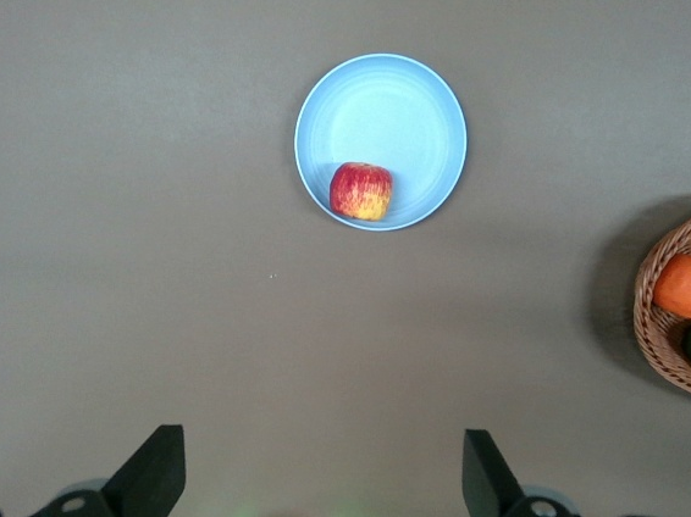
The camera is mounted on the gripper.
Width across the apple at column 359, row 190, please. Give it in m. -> 0.067 m or so.
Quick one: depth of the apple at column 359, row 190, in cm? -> 51.9 cm, roughly.
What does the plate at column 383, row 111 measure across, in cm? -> That'd be about 19.9 cm.
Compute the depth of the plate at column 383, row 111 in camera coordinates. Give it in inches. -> Depth: 21.8 in.
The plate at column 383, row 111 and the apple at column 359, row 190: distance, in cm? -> They're about 11.0 cm apart.
